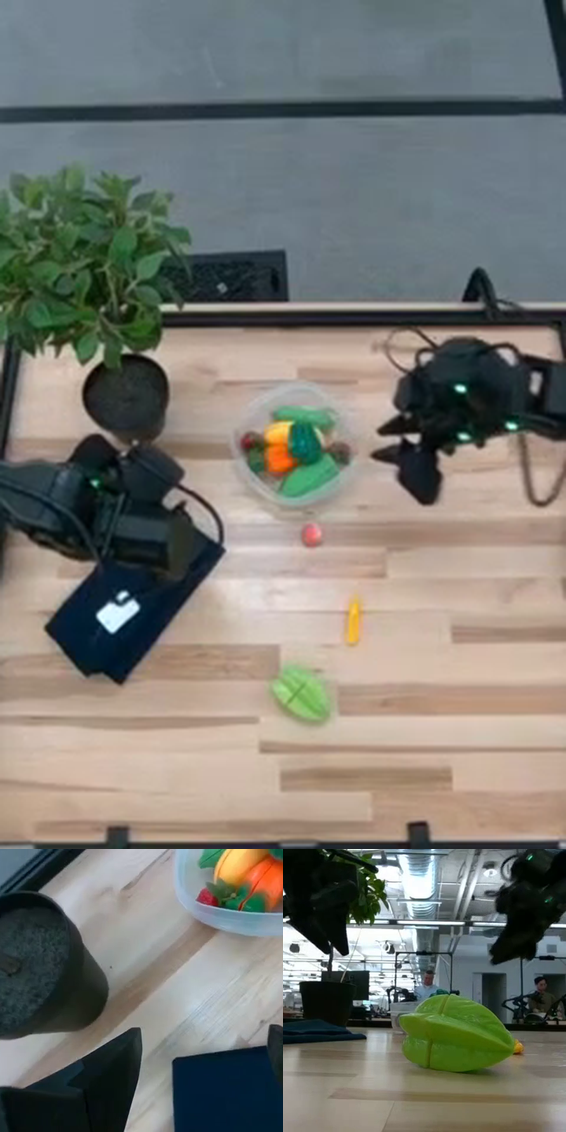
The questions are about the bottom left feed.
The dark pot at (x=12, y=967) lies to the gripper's left.
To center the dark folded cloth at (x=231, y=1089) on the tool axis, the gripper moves 1.3 inches right and 3.8 inches down.
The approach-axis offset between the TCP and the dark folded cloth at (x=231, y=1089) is 3.1 inches.
